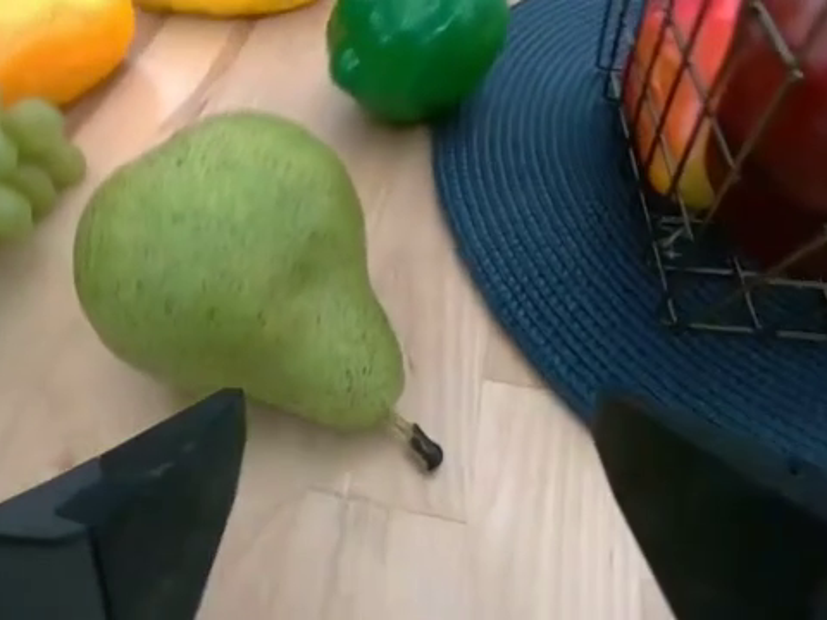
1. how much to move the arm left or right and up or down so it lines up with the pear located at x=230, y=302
4.1 centimeters left and 1.4 centimeters up
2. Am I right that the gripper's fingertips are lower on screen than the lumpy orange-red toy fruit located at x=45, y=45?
yes
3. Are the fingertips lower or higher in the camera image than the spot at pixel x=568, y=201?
lower
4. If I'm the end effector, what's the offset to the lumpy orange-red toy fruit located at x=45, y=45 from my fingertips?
14.0 centimeters left, 7.9 centimeters up and 15.2 centimeters forward
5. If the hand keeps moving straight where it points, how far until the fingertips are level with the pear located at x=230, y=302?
approx. 2.3 centimeters
